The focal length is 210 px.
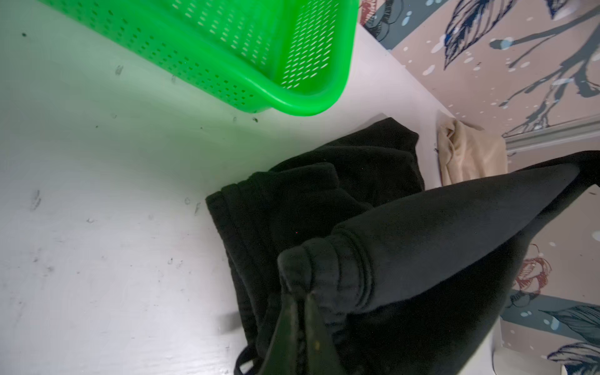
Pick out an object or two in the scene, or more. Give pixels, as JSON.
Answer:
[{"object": "gathered black waistband", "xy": [324, 262]}]

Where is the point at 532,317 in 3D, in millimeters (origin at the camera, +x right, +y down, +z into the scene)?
(640, 346, 576)

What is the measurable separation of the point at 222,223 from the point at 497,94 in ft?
2.361

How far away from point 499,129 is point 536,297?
0.457 meters

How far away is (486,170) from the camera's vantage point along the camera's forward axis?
20.75 inches

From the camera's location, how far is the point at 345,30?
0.656 ft

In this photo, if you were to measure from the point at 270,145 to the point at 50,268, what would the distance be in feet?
0.637

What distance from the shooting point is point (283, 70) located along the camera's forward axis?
0.250m

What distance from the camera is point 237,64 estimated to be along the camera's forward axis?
0.131 meters

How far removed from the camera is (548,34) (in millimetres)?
396

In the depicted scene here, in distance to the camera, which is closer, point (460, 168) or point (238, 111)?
point (238, 111)

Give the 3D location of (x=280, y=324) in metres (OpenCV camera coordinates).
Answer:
(-0.006, 0.046, 0.073)

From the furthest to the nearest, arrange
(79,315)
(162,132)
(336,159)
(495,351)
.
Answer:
1. (495,351)
2. (336,159)
3. (162,132)
4. (79,315)

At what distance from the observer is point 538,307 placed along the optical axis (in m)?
0.571

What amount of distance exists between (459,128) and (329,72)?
48.5cm

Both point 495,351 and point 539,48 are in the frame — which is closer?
point 539,48

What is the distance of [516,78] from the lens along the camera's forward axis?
0.491m

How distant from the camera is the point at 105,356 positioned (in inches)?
5.83
